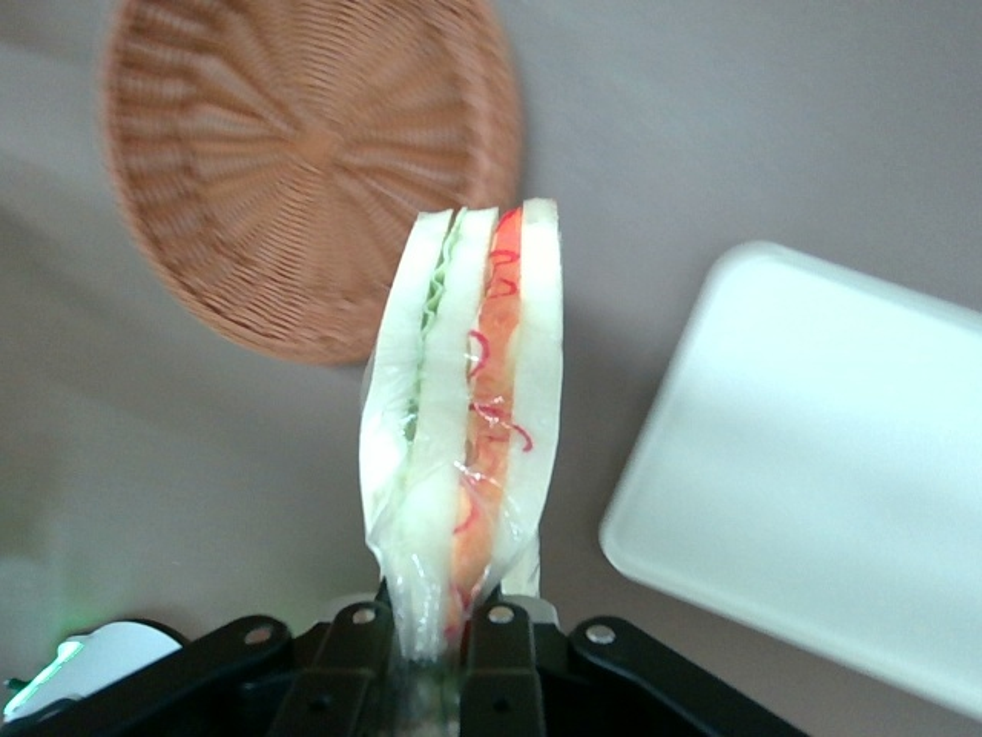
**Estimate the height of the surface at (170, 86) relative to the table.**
0.9 in.

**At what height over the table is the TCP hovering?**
11.4 in.

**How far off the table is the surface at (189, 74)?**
0.6 in.

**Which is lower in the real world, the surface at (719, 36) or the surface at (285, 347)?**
The surface at (719, 36).

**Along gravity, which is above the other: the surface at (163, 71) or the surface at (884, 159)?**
The surface at (163, 71).

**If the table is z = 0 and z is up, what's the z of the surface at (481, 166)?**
1.1 in.

